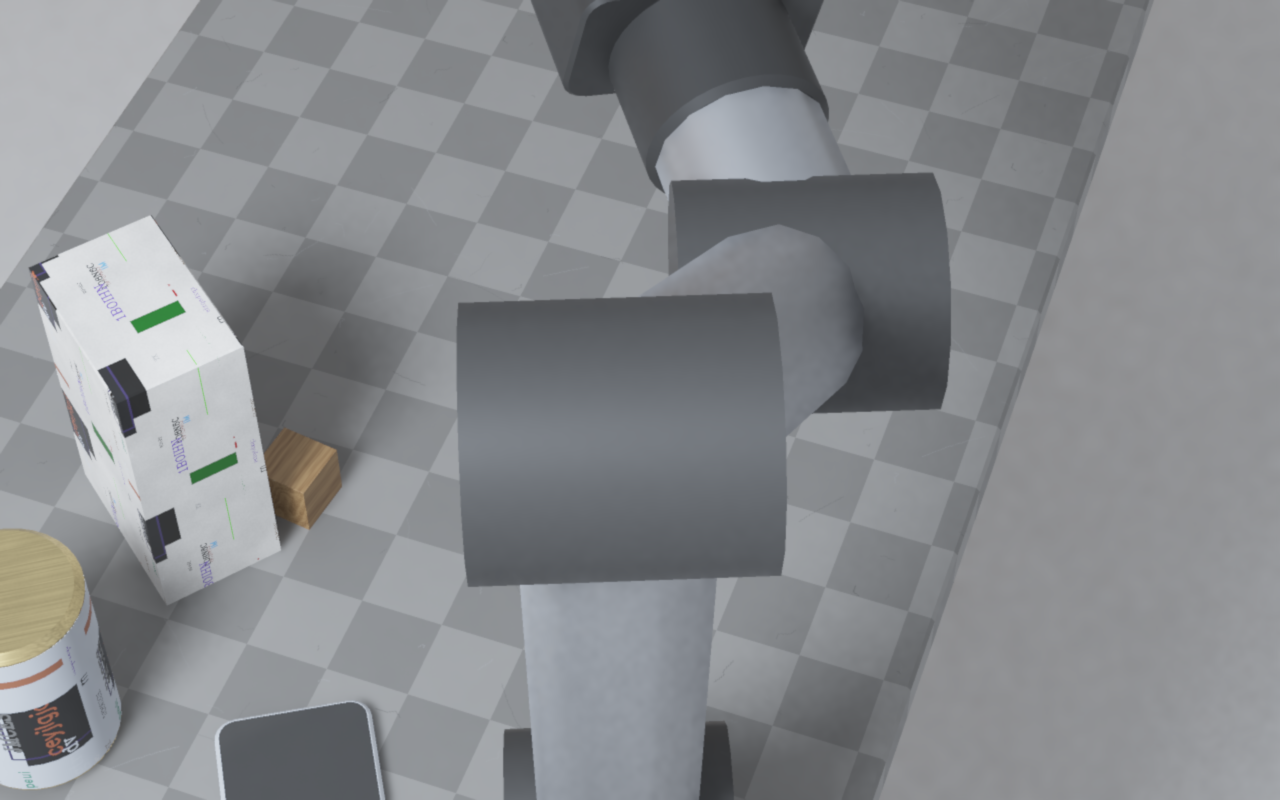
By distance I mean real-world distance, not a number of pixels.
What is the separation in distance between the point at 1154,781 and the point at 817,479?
0.851m

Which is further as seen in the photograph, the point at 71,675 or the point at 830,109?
the point at 830,109

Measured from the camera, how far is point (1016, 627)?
6.977 feet

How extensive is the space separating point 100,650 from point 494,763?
18.7 centimetres

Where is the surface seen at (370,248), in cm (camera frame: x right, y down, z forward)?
(-14.7, -8.2, 139.0)

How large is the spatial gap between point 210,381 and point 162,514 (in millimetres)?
82

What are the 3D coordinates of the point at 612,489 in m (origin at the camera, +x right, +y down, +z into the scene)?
(-0.008, 0.025, 0.720)

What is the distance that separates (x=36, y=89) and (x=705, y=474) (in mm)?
1940

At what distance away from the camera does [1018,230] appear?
4.587 ft

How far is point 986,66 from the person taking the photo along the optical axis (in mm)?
1480

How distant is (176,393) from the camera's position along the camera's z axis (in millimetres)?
1137

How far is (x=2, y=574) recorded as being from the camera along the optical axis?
1.119 meters

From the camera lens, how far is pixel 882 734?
119.6 centimetres

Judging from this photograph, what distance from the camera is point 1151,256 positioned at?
7.839 ft

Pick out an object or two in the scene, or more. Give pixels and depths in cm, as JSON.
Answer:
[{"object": "box", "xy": [159, 406], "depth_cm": 113.7}]

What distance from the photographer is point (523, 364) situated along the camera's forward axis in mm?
724

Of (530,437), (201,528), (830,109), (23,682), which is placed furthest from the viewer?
(830,109)

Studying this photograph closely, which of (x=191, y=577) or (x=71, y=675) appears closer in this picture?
(x=71, y=675)
